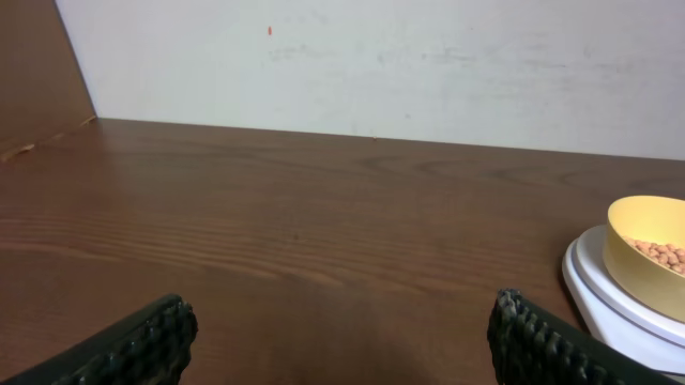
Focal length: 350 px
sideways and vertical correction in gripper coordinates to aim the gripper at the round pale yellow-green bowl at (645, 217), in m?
Move 0.269 metres to the right and 0.083 metres down.

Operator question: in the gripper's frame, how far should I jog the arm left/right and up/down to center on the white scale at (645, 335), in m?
The sideways and vertical offset from the gripper's axis to the white scale at (645, 335) is 0.224 metres to the right and 0.136 metres down.

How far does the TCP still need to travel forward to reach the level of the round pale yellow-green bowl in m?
Roughly 0.197 metres.

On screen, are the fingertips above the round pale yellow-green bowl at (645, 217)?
No.

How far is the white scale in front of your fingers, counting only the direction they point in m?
Something like 0.114 metres.

